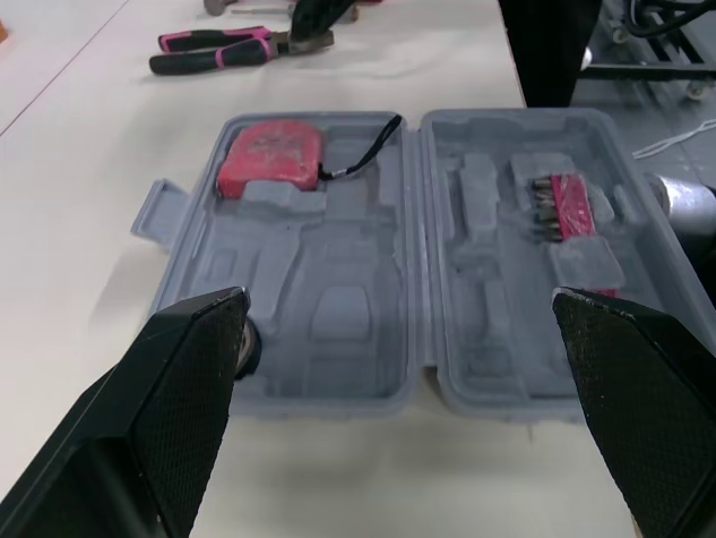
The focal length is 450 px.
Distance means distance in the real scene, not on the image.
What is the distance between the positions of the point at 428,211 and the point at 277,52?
23.6 centimetres

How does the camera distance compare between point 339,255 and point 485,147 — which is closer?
point 339,255

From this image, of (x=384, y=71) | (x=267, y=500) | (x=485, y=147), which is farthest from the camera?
(x=384, y=71)

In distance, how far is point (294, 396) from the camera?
0.579ft

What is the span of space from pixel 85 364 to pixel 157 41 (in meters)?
0.355

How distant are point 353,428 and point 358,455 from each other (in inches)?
0.44

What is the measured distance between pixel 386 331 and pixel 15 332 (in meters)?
0.190

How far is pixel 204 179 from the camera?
264 millimetres

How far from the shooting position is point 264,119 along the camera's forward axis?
30.0cm

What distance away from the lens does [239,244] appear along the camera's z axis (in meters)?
0.244

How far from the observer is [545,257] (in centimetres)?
22.5

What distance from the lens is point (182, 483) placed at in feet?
0.224

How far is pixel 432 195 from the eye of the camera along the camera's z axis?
24.3cm

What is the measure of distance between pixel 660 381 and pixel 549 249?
16.7 cm

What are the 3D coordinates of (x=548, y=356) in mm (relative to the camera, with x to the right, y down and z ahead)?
(84, 38, 195)

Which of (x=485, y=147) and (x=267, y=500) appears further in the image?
(x=485, y=147)

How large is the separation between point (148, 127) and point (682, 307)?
36.1cm

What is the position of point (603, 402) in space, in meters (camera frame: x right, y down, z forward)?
(0.046, 0.025, 0.082)

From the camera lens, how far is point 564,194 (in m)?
0.240

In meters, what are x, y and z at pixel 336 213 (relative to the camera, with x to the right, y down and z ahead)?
(-0.012, -0.032, 0.256)

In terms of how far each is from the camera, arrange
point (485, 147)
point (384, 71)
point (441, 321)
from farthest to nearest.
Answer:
1. point (384, 71)
2. point (485, 147)
3. point (441, 321)

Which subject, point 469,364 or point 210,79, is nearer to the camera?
point 469,364

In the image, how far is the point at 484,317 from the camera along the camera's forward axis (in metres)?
0.206
